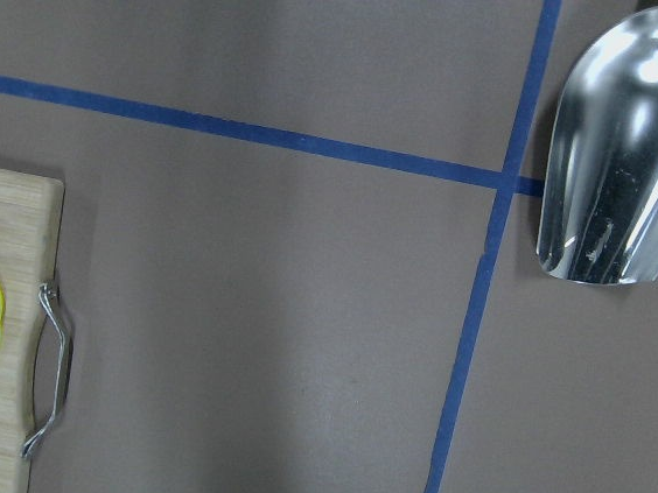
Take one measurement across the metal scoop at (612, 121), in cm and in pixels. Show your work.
Physical size ≈ 13.8 cm
Edges: (612, 29), (612, 283)
Size in the image = 283 - 29 = 254 px
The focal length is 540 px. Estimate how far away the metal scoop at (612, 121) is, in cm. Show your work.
Distance = focal length * physical size / size in the image = 540 * 13.8 / 254 = 29.3 cm
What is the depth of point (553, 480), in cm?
34.5
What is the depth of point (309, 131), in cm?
31.8
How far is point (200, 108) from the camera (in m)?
0.318
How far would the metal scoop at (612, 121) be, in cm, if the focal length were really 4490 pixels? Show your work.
Distance = focal length * physical size / size in the image = 4490 * 13.8 / 254 = 243.9 cm
